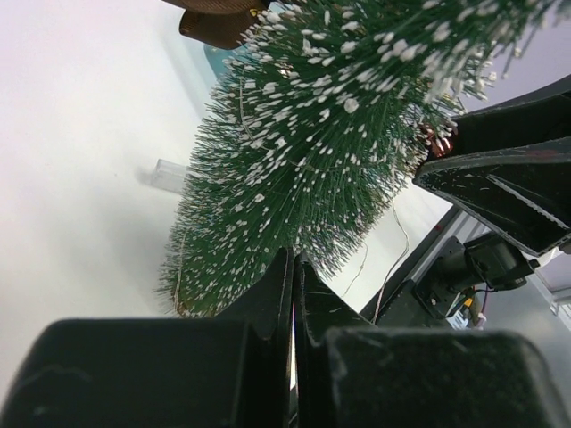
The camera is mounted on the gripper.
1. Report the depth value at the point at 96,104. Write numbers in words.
Sixteen inches.
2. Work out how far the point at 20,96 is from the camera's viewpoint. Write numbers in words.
Fifteen inches.
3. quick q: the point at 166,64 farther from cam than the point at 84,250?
Yes.
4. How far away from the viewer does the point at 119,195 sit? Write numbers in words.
Fifteen inches.
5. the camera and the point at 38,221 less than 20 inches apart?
Yes.
